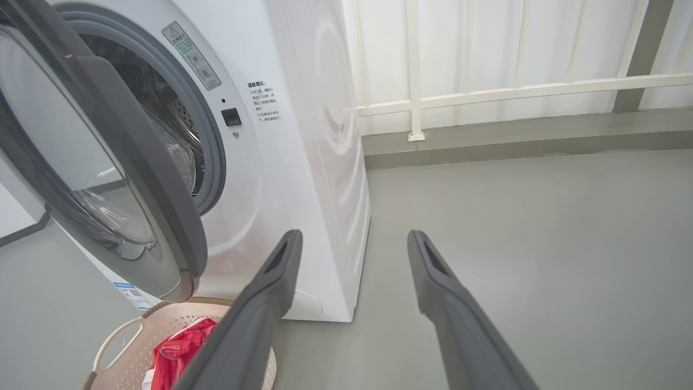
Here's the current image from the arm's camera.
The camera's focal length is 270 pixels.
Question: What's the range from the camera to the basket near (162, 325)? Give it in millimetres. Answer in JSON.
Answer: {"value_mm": 563}

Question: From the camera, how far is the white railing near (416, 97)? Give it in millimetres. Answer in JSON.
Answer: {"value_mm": 1158}

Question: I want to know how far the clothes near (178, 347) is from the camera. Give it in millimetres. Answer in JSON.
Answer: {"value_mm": 427}

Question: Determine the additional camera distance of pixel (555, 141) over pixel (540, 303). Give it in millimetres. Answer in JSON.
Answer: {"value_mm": 482}

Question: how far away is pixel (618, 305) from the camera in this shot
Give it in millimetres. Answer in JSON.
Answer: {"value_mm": 522}

